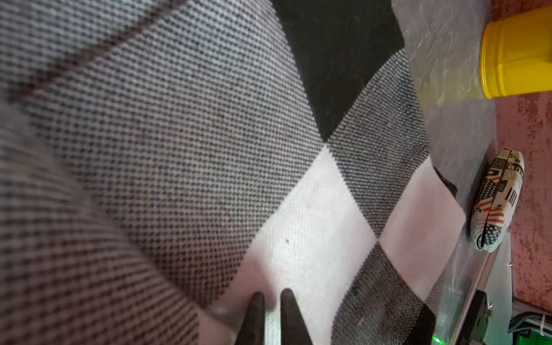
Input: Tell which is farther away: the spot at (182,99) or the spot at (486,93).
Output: the spot at (486,93)
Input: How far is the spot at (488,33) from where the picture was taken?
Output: about 29.5 cm
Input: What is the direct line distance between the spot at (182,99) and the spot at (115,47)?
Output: about 2.0 cm
